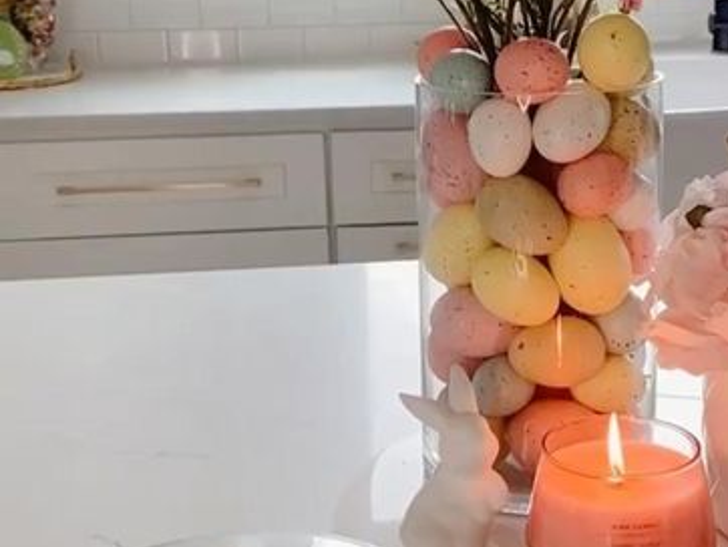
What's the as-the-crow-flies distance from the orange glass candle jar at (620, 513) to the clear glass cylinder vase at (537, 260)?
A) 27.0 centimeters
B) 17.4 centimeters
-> B) 17.4 centimeters
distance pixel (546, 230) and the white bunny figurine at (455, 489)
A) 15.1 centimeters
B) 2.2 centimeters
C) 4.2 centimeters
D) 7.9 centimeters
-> A) 15.1 centimeters
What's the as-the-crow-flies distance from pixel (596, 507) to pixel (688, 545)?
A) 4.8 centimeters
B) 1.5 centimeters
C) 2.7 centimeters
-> A) 4.8 centimeters
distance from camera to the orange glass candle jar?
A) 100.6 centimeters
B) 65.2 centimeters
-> A) 100.6 centimeters
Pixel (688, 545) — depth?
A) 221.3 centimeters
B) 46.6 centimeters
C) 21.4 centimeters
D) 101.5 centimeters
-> D) 101.5 centimeters
